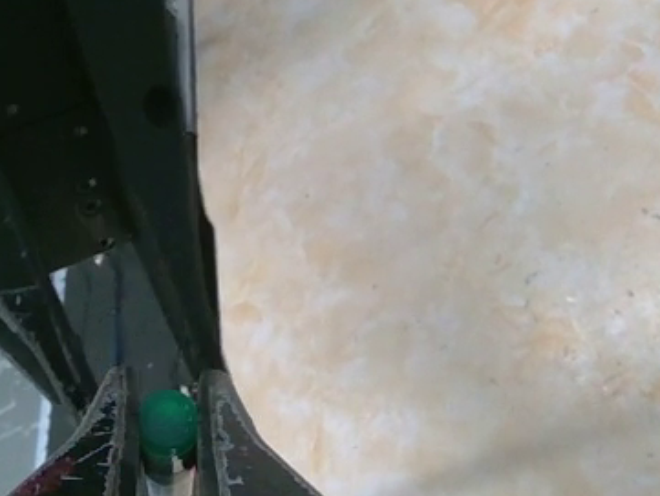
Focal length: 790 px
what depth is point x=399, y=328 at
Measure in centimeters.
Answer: About 37.3 centimeters
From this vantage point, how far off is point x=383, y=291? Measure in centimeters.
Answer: About 38.9 centimeters
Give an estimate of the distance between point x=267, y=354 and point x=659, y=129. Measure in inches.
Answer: About 8.0 inches
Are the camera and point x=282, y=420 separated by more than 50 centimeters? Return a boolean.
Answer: False
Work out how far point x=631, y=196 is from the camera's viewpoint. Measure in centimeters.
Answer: About 34.3 centimeters
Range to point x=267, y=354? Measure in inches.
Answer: About 16.1 inches
